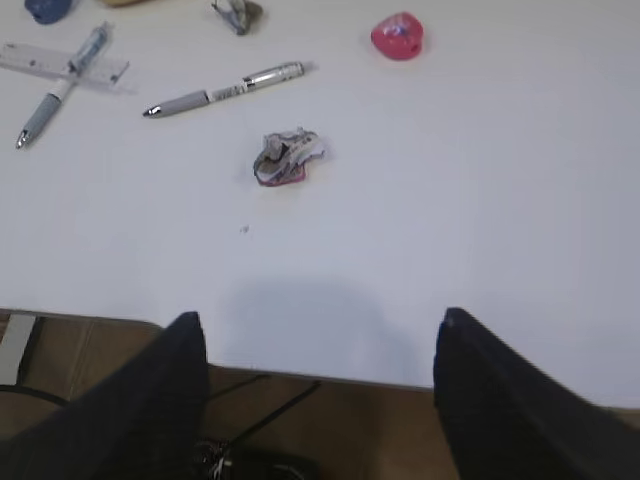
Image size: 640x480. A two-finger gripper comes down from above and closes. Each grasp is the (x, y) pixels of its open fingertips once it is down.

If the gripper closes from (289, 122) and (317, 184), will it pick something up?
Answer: Yes

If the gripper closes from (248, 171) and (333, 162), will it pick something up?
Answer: Yes

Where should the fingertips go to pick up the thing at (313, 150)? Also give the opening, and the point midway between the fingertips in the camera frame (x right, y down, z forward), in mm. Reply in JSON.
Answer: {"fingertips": [[243, 177], [332, 140]], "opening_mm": 74, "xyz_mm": [-26, -47, 373]}

